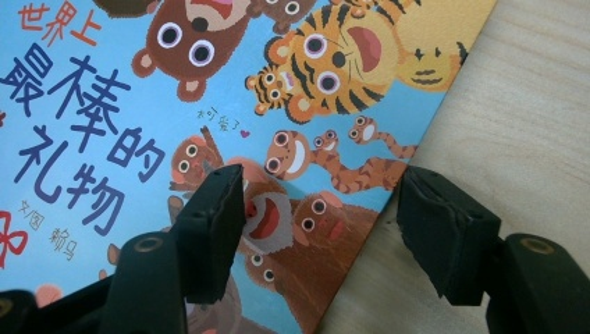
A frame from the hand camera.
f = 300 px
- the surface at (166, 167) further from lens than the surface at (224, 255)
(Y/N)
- Y.
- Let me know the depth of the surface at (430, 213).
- The surface at (430, 213) sits about 7 centimetres away.
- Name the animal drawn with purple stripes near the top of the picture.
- A tiger, but its stripes are black.
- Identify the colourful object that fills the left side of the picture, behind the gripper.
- It is an illustrated children's book with Chinese writing on its cover.
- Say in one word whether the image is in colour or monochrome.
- Colour
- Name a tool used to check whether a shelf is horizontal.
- A spirit level
